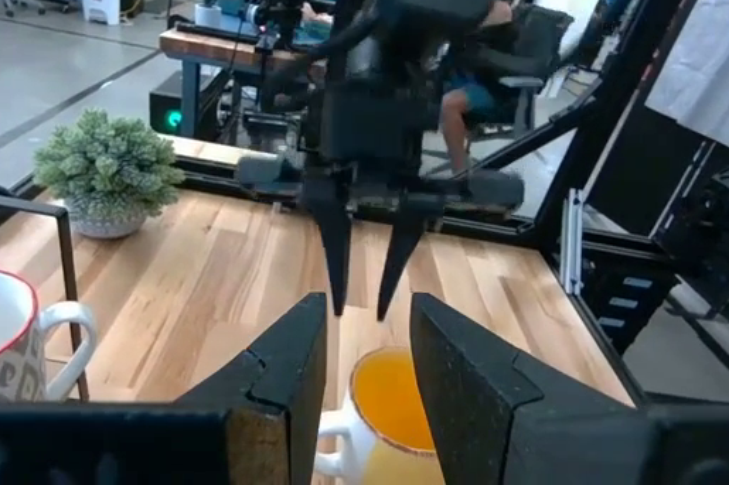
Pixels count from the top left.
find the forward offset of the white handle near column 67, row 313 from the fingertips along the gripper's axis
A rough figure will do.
For the fingertips to be even with the white handle near column 67, row 313, the arm must advance 132 mm.

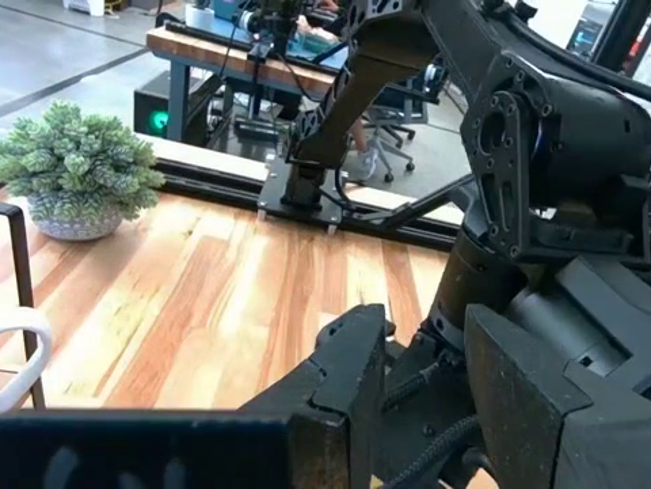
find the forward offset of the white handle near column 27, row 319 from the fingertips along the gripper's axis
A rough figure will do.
For the fingertips to be even with the white handle near column 27, row 319, the arm must advance 110 mm.

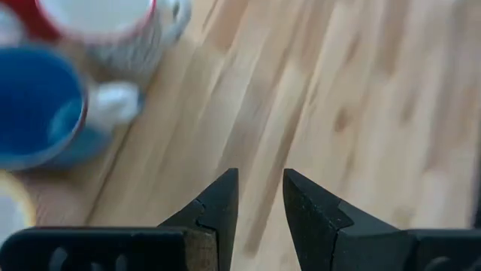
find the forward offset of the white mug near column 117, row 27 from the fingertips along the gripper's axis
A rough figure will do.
For the fingertips to be even with the white mug near column 117, row 27, the arm must advance 103 mm.

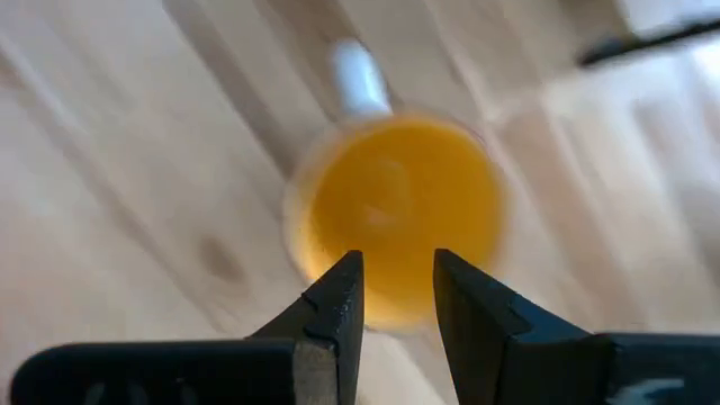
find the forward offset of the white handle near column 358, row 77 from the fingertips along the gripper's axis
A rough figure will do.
For the fingertips to be even with the white handle near column 358, row 77, the arm must advance 144 mm.

